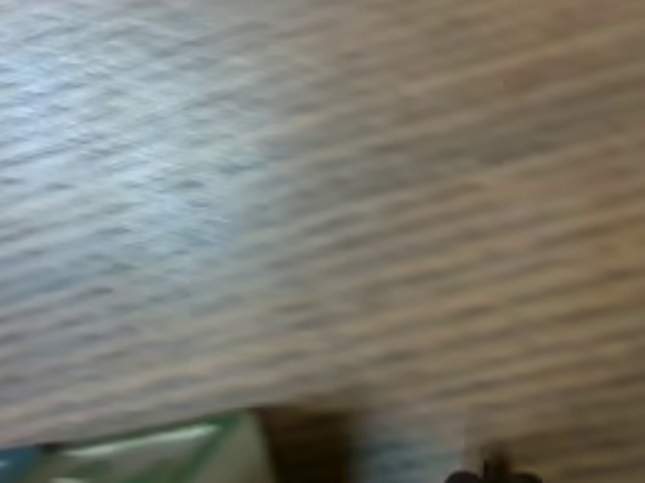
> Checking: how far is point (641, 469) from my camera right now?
~92 mm.
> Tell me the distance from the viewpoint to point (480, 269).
~92 mm.
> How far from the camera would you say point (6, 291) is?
~114 mm.
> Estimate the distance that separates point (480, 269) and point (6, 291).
~62 mm.
